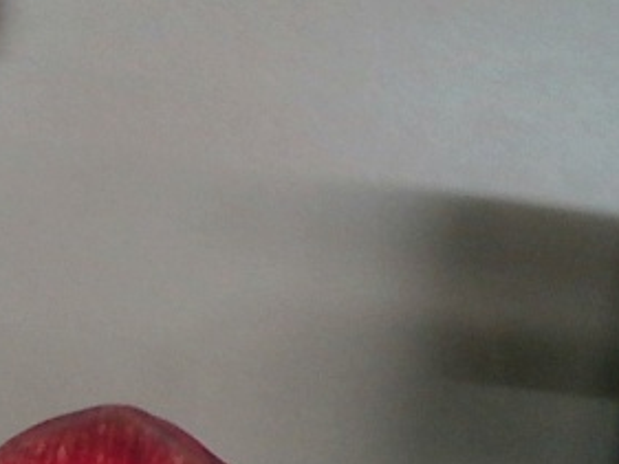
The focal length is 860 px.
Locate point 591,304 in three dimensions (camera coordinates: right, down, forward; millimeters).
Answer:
(156, 41, 515)

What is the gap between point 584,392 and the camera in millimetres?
521

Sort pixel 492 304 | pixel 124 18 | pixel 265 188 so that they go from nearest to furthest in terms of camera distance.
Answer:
pixel 124 18, pixel 265 188, pixel 492 304

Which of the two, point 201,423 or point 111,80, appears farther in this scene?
point 201,423

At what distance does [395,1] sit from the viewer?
0.466 metres

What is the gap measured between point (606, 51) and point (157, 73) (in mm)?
244

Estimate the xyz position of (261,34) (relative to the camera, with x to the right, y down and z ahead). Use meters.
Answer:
(-0.026, -0.104, 0.452)

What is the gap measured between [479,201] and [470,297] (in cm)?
5.4

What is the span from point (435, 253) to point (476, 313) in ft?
0.140

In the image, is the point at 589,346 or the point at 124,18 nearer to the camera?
the point at 124,18

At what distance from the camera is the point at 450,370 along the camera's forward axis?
1.643 feet

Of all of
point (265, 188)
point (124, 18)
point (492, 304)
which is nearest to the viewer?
point (124, 18)

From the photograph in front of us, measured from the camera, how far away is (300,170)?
46.7 cm

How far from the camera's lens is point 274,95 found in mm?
458

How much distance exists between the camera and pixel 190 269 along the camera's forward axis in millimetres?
460

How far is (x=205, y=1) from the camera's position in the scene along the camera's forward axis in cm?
44.3

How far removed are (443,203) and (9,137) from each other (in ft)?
0.777

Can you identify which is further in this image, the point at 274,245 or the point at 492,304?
the point at 492,304

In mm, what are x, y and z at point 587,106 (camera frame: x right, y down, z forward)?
(148, -68, 498)

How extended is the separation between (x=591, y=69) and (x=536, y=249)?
4.00 inches

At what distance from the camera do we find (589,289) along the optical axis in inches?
20.19

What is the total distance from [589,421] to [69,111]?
0.345 metres

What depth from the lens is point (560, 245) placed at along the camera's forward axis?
505 mm
